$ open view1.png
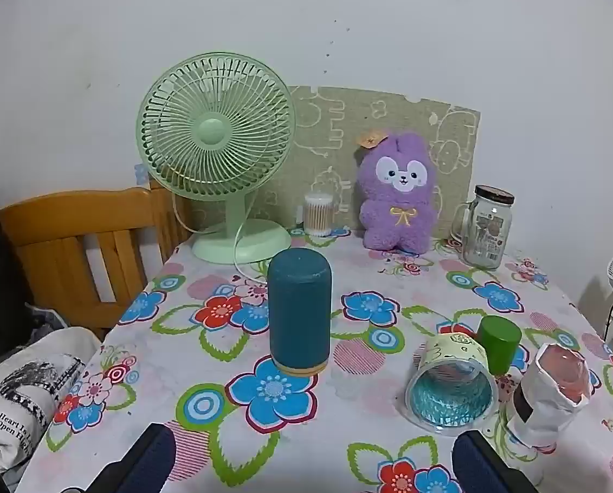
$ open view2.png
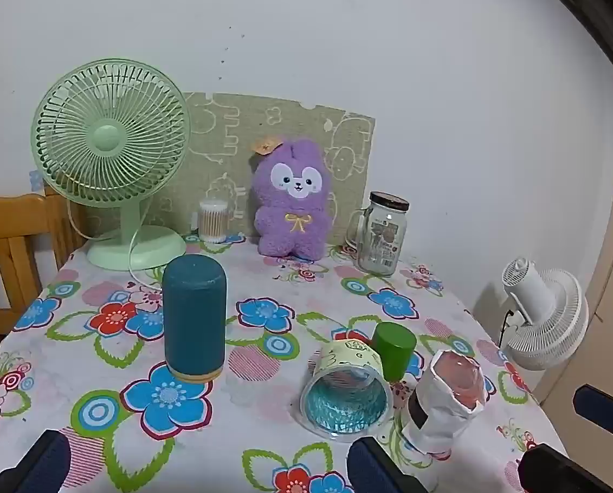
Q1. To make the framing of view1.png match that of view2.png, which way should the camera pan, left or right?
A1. Right

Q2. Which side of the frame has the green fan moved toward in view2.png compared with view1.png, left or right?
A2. Left

